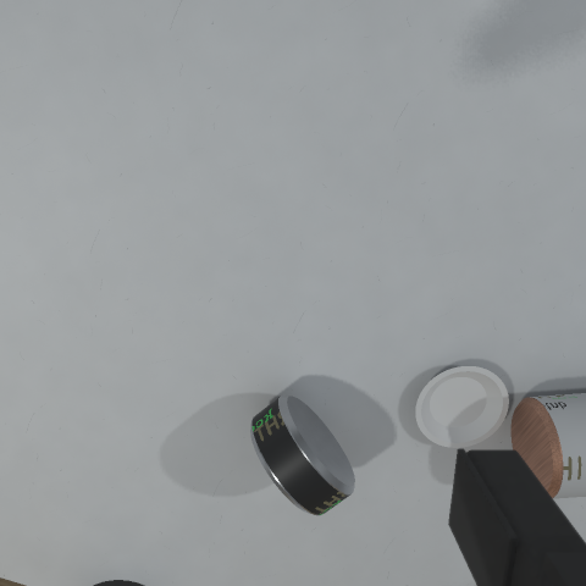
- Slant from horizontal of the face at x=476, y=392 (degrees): 1
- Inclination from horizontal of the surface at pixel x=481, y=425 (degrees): 41
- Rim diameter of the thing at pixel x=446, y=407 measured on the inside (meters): 0.06
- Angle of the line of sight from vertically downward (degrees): 21
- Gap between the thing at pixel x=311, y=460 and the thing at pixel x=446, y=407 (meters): 0.06
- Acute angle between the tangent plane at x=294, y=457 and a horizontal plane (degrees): 33
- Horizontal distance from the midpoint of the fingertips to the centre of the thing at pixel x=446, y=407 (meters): 0.25
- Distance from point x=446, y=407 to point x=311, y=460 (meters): 0.14
